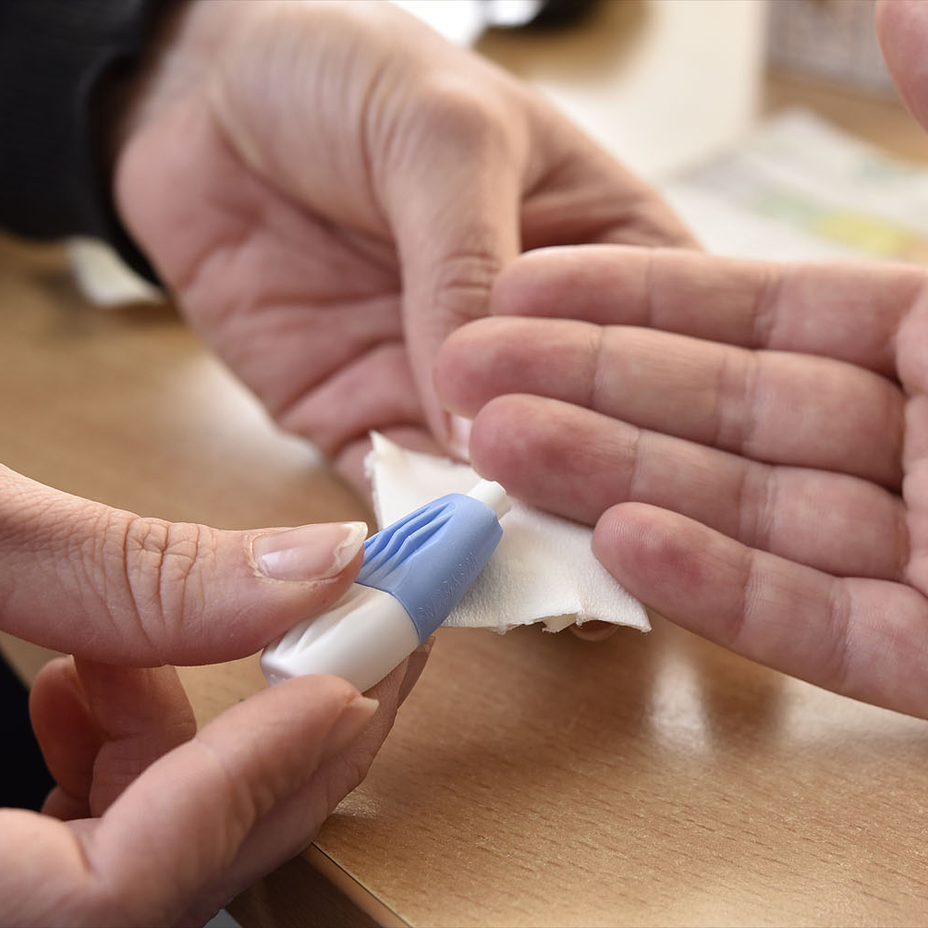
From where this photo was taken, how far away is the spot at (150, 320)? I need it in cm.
41.8

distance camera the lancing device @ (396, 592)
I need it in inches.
10.2

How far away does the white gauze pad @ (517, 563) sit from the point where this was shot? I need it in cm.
28.6

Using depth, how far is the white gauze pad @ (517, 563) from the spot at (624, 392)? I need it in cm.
4.3

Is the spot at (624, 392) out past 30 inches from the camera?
nope

